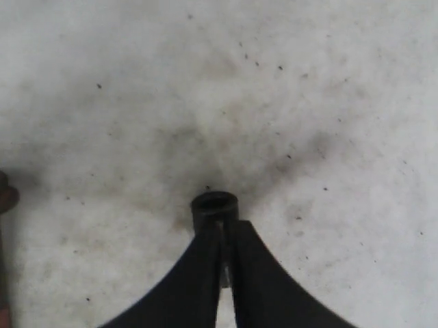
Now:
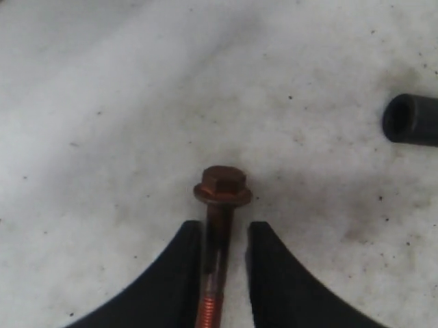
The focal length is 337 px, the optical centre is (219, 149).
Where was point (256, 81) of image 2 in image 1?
[54, 67]
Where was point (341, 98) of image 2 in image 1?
[159, 88]
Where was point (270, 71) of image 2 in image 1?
[70, 55]
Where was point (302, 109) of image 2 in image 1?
[116, 100]
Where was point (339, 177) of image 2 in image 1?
[164, 171]
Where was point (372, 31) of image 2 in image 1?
[188, 16]
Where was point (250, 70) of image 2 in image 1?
[44, 53]
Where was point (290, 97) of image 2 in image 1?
[100, 86]
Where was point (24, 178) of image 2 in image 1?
out of view
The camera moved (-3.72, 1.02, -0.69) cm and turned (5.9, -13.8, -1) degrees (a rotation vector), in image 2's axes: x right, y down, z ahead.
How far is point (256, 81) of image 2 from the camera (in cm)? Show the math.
Match in image 1: (54, 67)
Lens distortion: small
With the camera's turn undone = (54, 67) rotated by (-5.9, 13.8, 1) degrees = (149, 106)
Parallax in x = 149 - 256 = -107 px
Pixels from centre = 149 - 219 = -70 px
Depth = (focal length × move right - pixels from centre × move ahead) / parallax = (337 × (-3.72) - (-70) × (-0.69)) / (-107) = (-1253.64 - 48.3) / (-107) = -1301.94 / (-107) = 12.2 cm
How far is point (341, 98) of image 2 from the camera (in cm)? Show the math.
Match in image 1: (159, 88)
Lens distortion: small
With the camera's turn undone = (159, 88) rotated by (-5.9, 13.8, 1) degrees = (242, 124)
Parallax in x = 242 - 341 = -99 px
Pixels from centre = 242 - 219 = 23 px
Depth = (focal length × move right - pixels from centre × move ahead) / parallax = (337 × (-3.72) - 23 × (-0.69)) / (-99) = (-1253.64 - (-15.87)) / (-99) = -1237.77 / (-99) = 12.5 cm
